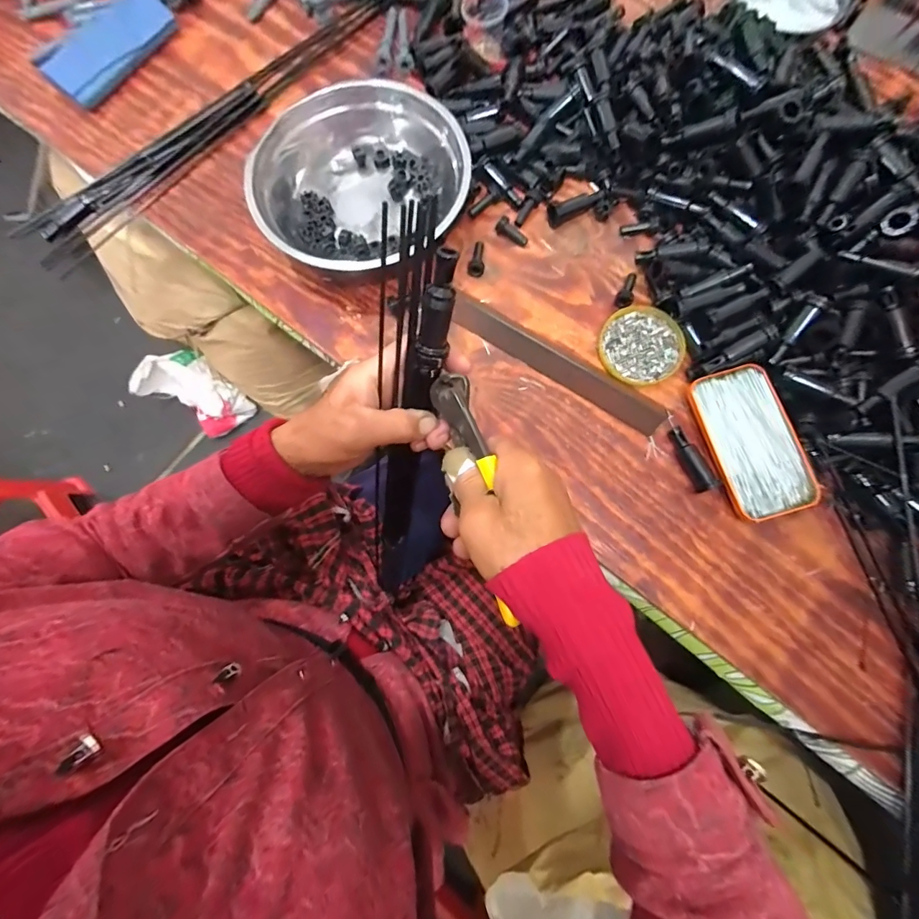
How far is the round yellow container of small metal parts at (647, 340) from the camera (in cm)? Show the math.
Edge pixels: (597, 345), (686, 345)
Physical span ≈ 9.2 cm
Apparent span = 686 - 597 = 89 px
Focal length ≈ 430 px
Distance from the camera = focal length * physical span / apparent span = 430 * 9.2 / 89 = 44.4 cm
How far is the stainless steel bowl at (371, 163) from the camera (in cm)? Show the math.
Edge pixels: (243, 175), (472, 175)
Physical span ≈ 24.6 cm
Apparent span = 472 - 243 = 229 px
Distance from the camera = focal length * physical span / apparent span = 430 * 24.6 / 229 = 46.2 cm
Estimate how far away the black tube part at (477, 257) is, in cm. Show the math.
Edge pixels: (480, 241), (474, 277)
Physical span ≈ 4.0 cm
Apparent span = sqrt((480 - 474)^2 + (277 - 241)^2) = 36 px
Distance from the camera = focal length * physical span / apparent span = 430 * 4.0 / 36 = 47.8 cm
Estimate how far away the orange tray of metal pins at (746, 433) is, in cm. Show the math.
Edge pixels: (723, 371), (785, 514)
Physical span ≈ 15.0 cm
Apparent span = sqrt((785 - 723)^2 + (514 - 371)^2) = 156 px
Distance from the camera = focal length * physical span / apparent span = 430 * 15.0 / 156 = 41.3 cm
